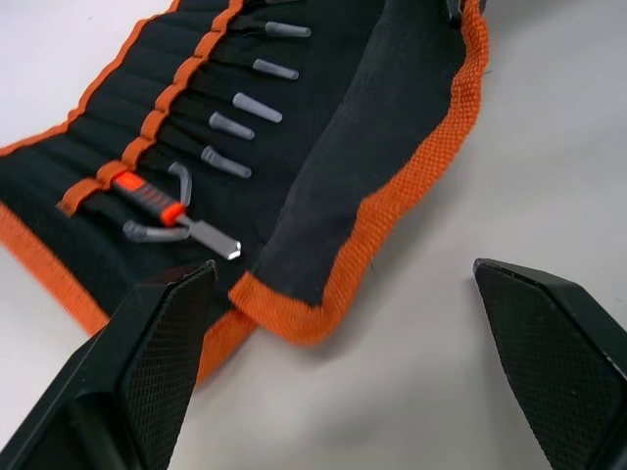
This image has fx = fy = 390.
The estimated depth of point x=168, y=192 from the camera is 148 millimetres.
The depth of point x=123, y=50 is 213 millimetres.
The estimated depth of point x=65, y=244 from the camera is 137 millimetres.
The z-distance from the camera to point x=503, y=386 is 92 millimetres.
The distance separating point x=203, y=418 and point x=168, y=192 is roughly 82 millimetres.
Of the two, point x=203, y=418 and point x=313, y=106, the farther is point x=313, y=106.
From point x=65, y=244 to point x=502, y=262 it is 142 millimetres.
